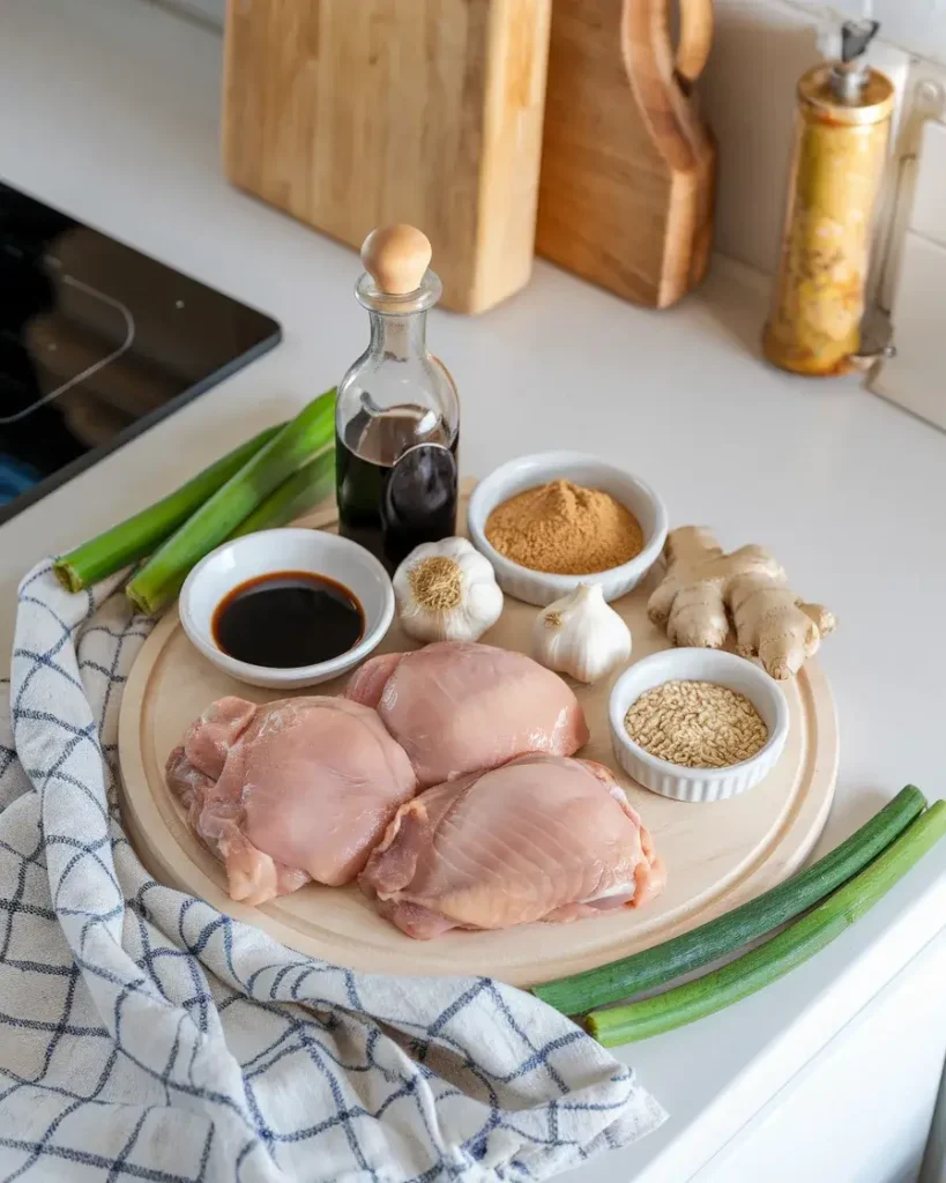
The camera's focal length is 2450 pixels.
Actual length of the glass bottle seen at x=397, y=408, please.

Approx. 0.17 m.

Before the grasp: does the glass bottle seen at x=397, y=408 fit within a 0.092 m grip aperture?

Yep.

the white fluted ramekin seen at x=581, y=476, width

Approx. 0.10 m.

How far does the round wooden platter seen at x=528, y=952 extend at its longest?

Approx. 0.32 m.

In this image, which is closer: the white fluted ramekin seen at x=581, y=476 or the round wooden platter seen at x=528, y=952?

The round wooden platter.

